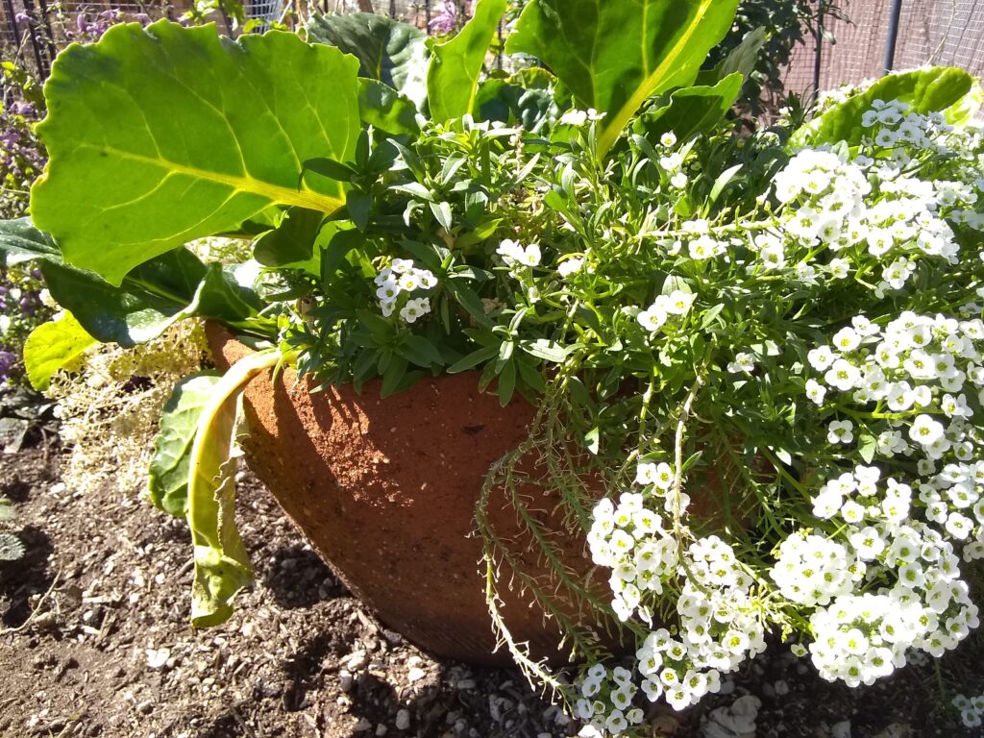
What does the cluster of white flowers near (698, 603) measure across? 0.037 meters
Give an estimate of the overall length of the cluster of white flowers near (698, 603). 0.065 meters
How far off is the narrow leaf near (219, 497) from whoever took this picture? 0.385 meters
